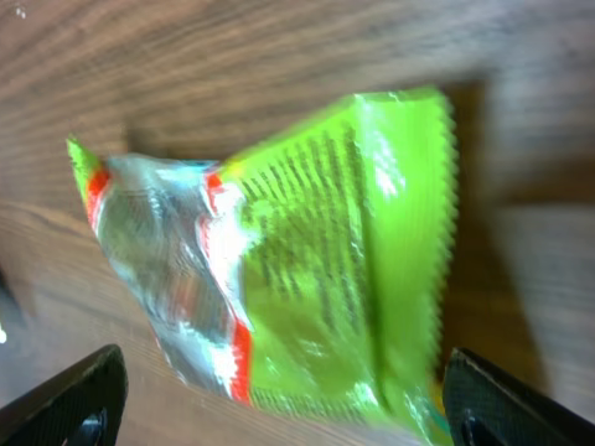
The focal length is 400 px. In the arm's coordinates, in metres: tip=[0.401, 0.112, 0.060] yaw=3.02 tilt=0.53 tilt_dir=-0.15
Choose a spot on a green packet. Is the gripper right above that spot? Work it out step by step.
Green packet: pixel (277, 248)
Spot straight below the gripper: (332, 307)
Error right in the picture ≈ -0.020 m
Error up in the picture ≈ 0.013 m
Picture right, in the arm's axes = (cos(yaw), sin(yaw)) = (cos(3.02), sin(3.02)) = (-0.993, 0.121)
Picture up, in the arm's axes = (-sin(yaw), cos(yaw)) = (-0.121, -0.993)
Move = error right * picture right + error up * picture up = -0.020 * (-0.993, 0.121) + 0.013 * (-0.121, -0.993) = (0.018, -0.015) m
New position = tip + move = (0.401, 0.112) + (0.018, -0.015) = (0.419, 0.097) m
Length of the move = sqrt(0.018^2 + (-0.015)^2) = 0.023 m
Lined up (within 0.02 m)? 0.023 >= 0.02, so no
